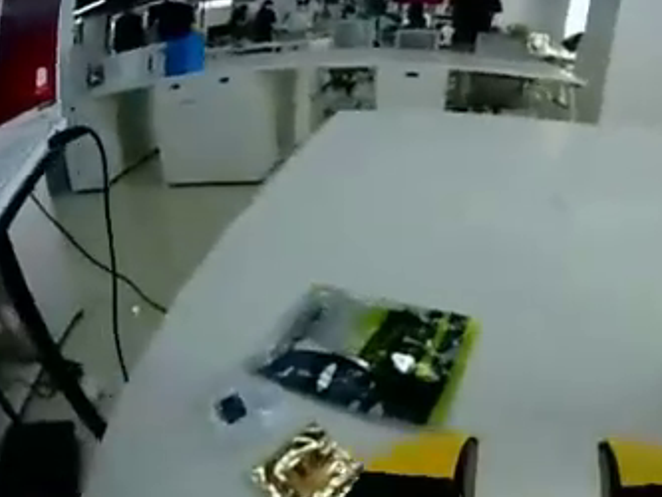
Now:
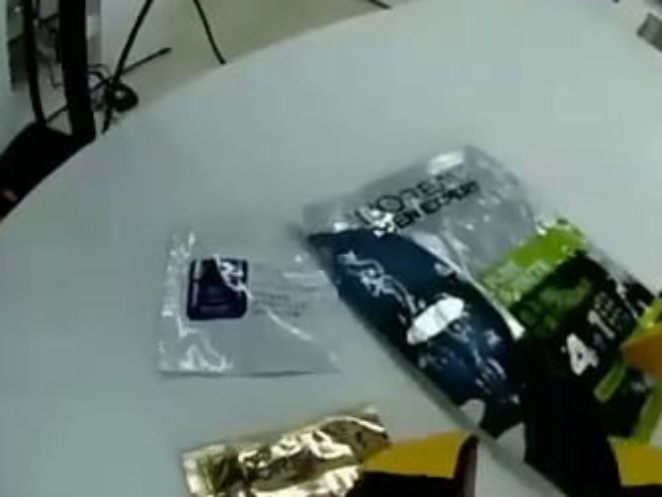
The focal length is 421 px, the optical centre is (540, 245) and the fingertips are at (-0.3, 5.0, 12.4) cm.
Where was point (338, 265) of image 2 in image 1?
[278, 376]
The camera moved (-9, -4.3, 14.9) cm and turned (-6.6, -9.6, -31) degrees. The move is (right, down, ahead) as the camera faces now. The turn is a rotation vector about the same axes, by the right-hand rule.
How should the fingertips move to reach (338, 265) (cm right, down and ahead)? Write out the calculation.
Same point in image 1: (278, 376)
Lens distortion: too large to triangulate
Depth by eye ≈ 14.1 cm
Right of the camera ≈ -7.4 cm
Down from the camera ≈ 0.7 cm
From the fingertips = (right, down, depth) - fingertips = (-7.4, 0.7, 14.1) - (-0.3, 5.0, 12.4) = (-7.1, -4.3, 1.7) cm
Is that point where the fingertips would close? no
